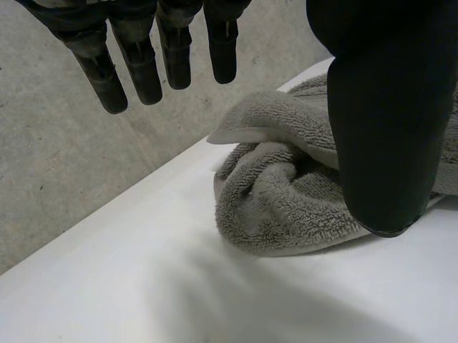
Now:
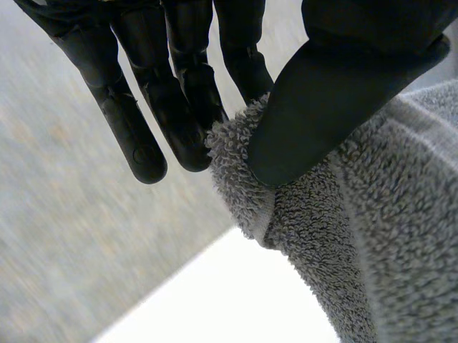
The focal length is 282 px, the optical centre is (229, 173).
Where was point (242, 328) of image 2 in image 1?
[109, 277]
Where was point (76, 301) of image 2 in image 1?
out of view
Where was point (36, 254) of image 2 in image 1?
out of view
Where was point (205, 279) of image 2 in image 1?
[89, 234]
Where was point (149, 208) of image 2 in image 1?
[25, 153]
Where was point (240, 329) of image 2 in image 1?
[106, 278]
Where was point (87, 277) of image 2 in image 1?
out of view
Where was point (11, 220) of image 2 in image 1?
out of view
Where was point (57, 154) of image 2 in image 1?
out of view
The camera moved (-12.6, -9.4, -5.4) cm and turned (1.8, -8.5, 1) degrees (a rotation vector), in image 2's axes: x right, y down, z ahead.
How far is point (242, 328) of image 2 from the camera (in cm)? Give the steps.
Same point in image 1: (109, 277)
Lens distortion: small
With the camera's turn undone = (109, 277) rotated by (-1.8, 8.5, -1) degrees = (157, 283)
Parallax in x = 157 - 242 = -85 px
Pixels from centre = 157 - 229 = -72 px
Depth = (focal length * move right - pixels from centre * move ahead) / parallax = (282 * (-12.6) - (-72) * (-5.4)) / (-85) = (-3553.2 - 388.8) / (-85) = -3942 / (-85) = 46.4 cm
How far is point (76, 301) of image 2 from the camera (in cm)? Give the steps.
Same point in image 1: out of view, so can't triangulate
Depth ≈ 59.1 cm
